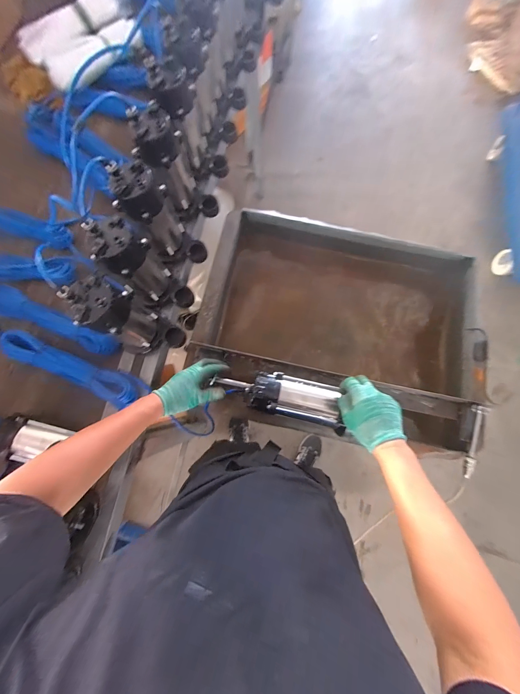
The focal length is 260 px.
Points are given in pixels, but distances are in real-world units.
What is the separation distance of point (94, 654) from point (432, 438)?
2.688 ft

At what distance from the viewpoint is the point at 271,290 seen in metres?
0.830

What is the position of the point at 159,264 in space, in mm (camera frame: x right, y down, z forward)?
(-245, -203, 633)

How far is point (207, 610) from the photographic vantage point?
18.9 cm

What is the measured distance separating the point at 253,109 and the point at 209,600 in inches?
68.98

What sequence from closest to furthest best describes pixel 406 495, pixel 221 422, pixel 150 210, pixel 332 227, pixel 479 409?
pixel 406 495, pixel 150 210, pixel 479 409, pixel 332 227, pixel 221 422

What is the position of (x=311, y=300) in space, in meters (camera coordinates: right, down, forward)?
(0.163, -0.148, 0.821)

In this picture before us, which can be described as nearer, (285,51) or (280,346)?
(280,346)

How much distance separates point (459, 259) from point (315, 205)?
102.6 centimetres

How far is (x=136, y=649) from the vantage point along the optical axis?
0.162 metres

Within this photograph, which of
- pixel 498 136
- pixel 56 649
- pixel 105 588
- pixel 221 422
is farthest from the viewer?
pixel 498 136

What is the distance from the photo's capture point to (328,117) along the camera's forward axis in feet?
5.700

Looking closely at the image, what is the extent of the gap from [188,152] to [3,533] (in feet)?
2.637

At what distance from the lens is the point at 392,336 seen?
784mm

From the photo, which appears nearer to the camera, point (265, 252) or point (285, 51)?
point (265, 252)

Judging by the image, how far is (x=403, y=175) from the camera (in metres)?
1.540

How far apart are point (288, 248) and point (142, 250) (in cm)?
43.5

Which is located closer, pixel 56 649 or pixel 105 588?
pixel 56 649

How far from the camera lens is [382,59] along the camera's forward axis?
71.19 inches

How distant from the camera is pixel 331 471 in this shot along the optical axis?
1.306 metres

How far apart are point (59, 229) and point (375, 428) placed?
88.0cm

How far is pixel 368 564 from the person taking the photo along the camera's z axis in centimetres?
120.1

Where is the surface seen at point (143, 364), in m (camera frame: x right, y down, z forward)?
(-0.299, 0.044, 0.665)
